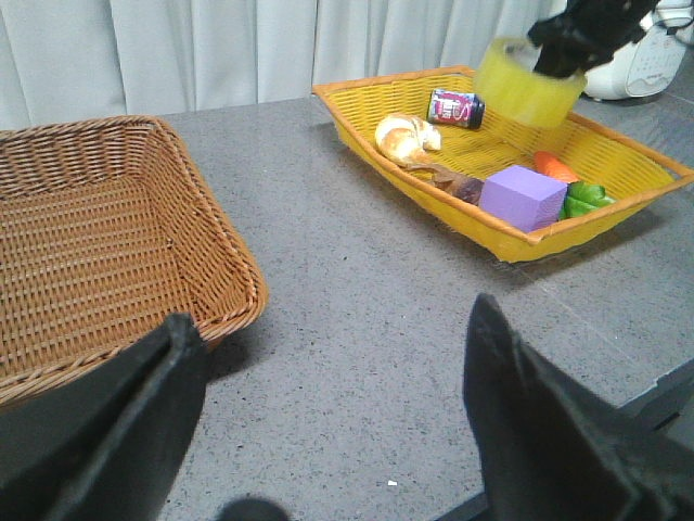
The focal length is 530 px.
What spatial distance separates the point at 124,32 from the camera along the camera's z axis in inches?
26.08

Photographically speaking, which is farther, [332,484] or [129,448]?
[332,484]

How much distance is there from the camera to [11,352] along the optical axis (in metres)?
0.39

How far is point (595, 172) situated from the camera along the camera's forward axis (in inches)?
25.94

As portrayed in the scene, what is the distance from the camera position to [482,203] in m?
0.53

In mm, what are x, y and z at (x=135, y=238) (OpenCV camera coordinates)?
(-200, 2, 503)

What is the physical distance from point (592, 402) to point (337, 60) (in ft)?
2.72

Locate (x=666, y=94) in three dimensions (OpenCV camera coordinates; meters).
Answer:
(0.597, -0.265, 1.005)

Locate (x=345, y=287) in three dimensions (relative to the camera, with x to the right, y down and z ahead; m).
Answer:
(-0.002, 0.047, 0.492)

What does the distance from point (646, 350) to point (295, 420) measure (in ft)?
1.01

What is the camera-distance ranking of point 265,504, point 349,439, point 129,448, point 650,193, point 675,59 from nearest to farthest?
point 129,448 < point 265,504 < point 349,439 < point 650,193 < point 675,59

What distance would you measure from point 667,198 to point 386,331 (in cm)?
45.5

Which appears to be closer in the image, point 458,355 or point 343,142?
point 458,355

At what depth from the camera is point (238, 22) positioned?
744 millimetres

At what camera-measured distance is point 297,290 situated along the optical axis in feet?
1.59

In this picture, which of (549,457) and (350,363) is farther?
(350,363)

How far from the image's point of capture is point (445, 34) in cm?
93.1

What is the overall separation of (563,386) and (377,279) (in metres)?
0.42

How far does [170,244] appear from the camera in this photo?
49.6 cm

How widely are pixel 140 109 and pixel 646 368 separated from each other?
0.67 metres

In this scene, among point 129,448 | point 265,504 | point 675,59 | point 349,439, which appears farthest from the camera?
point 675,59

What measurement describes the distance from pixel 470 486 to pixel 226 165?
18.08 inches

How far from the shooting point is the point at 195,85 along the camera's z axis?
75.7 centimetres
